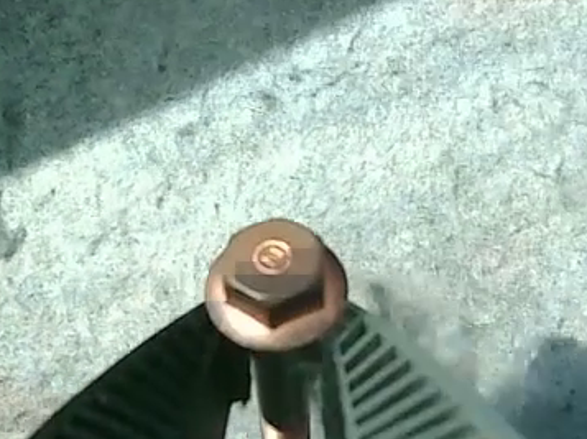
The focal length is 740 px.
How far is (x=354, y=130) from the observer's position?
0.924 ft

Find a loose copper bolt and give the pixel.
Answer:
(273,278)

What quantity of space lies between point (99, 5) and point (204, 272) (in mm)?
115

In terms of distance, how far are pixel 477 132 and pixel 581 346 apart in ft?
0.280

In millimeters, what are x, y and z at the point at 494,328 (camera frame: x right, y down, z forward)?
(73, 40, 274)

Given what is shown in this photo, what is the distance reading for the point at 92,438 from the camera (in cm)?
9.6

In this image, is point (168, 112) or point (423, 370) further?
point (168, 112)

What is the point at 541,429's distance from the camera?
0.894 ft

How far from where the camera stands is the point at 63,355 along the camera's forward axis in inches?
11.75

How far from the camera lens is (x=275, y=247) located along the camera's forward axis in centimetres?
12.0

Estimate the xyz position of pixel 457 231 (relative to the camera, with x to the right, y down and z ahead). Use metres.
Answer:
(0.061, 0.004, 0.276)

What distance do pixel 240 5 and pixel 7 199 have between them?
0.403 ft

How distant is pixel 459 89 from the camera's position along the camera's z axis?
27.6 cm

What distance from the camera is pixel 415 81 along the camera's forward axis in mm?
278

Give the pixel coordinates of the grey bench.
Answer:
(502,129)

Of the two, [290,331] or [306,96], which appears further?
[306,96]

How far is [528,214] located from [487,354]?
5.3cm

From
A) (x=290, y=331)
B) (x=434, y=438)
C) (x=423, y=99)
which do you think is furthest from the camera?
(x=423, y=99)

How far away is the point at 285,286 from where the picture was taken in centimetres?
11.5
